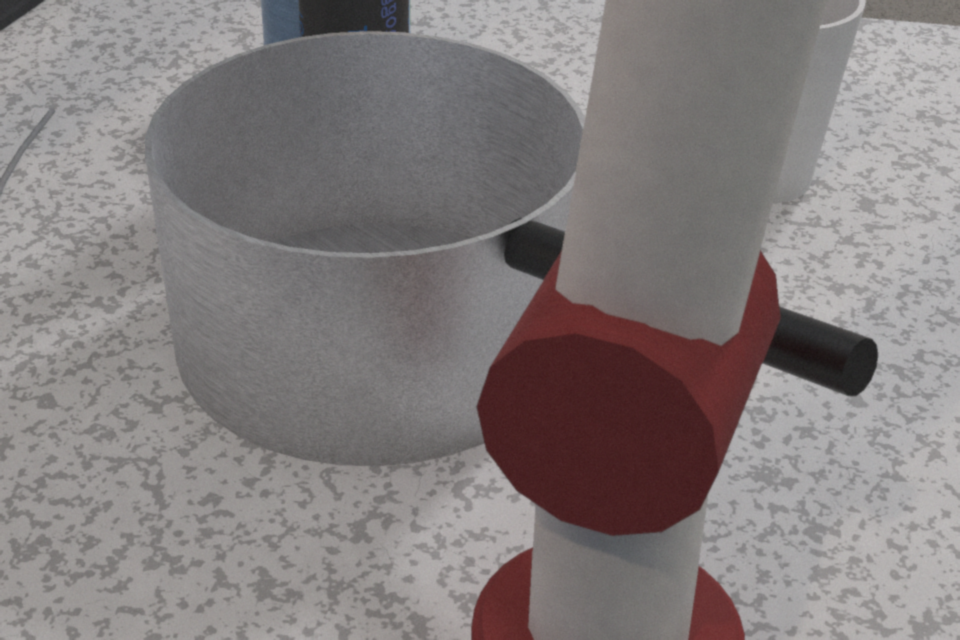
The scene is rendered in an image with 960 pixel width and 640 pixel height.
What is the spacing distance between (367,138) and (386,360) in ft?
0.635

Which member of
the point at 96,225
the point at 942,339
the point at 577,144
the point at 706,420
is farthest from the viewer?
the point at 96,225

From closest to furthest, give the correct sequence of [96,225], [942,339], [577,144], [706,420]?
[706,420] < [577,144] < [942,339] < [96,225]

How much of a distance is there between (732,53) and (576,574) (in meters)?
0.204

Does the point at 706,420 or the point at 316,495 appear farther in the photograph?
the point at 316,495

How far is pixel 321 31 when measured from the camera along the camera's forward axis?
0.864 meters

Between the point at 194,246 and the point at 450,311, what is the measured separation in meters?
0.112

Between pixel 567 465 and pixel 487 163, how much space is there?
348mm

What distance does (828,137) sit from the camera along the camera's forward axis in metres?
0.963

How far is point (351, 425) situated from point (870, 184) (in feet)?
1.224

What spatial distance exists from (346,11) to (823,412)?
32.4 cm

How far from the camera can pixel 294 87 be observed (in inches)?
32.02

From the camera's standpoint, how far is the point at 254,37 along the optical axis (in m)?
1.052

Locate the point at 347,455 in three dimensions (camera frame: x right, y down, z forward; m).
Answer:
(-0.059, 0.060, 0.718)

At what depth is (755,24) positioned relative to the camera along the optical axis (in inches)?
16.51

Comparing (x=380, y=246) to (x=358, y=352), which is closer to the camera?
(x=358, y=352)

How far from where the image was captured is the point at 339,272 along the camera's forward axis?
65.5 cm

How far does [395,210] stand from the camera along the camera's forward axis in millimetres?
867

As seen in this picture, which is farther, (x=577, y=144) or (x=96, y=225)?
(x=96, y=225)

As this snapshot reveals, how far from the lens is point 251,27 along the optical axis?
106.4 centimetres

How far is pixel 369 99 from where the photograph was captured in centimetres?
82.9

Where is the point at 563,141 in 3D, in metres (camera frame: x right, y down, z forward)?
(0.040, -0.085, 0.771)

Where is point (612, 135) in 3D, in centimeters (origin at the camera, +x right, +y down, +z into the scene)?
(3.7, -5.2, 45.4)
